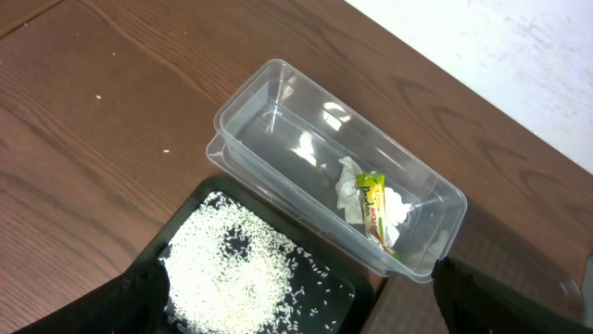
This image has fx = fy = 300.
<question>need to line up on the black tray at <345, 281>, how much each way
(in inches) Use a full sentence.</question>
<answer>The lateral and vertical move bringing the gripper in line with the black tray at <345, 281> is 2.6 inches right and 10.1 inches down.</answer>
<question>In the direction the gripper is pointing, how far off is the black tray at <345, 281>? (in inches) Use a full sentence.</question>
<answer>Measured along the approach axis, the fingertips are short of the black tray at <345, 281> by 9.3 inches.</answer>
